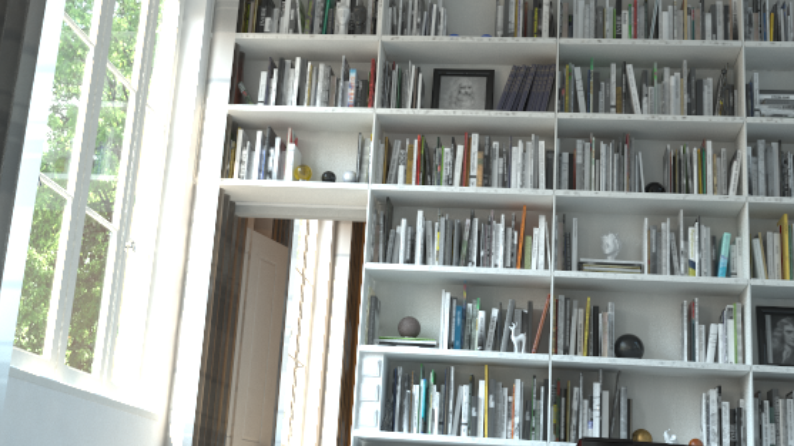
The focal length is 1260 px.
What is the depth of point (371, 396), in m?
5.616
